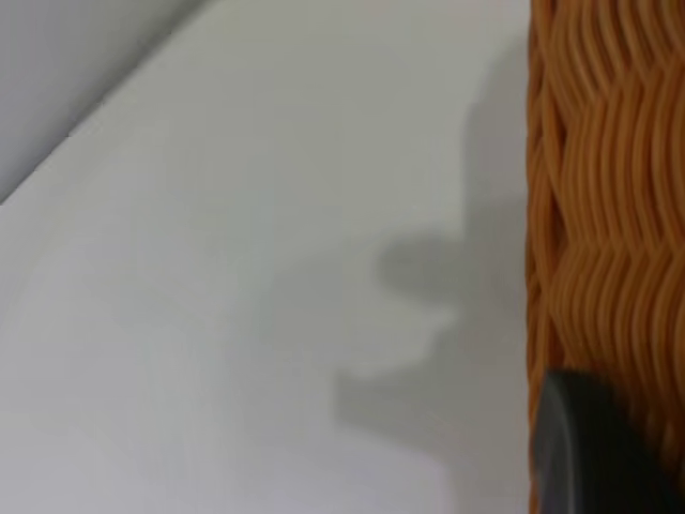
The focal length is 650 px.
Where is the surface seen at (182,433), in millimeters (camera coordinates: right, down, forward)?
(-90, 91, 356)

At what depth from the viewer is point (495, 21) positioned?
0.339m

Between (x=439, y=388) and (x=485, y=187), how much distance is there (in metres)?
0.102

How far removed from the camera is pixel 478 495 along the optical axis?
31.6 cm

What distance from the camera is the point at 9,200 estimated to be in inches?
15.71

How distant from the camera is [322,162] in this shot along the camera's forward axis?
0.352 m

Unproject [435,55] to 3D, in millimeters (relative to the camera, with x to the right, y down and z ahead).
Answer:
(45, -110, 345)

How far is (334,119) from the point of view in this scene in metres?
0.353

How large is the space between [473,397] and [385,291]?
0.221 feet

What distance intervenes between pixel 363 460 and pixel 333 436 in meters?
0.019

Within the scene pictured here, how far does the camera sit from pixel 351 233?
34.2 centimetres

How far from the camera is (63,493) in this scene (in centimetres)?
36.8

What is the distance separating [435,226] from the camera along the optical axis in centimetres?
33.2

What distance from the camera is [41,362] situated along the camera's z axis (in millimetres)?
380

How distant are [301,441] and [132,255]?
0.466 ft

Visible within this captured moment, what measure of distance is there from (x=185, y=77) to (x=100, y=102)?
0.175ft

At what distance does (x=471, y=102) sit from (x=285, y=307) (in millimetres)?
143

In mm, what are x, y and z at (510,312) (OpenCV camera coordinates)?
(78, 23, 321)
